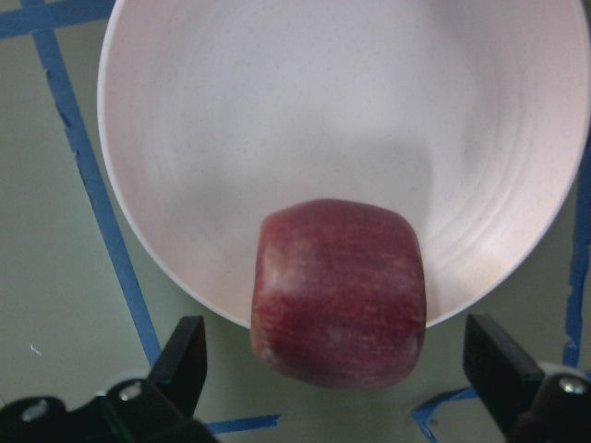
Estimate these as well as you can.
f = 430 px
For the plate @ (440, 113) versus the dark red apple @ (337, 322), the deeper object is the plate.
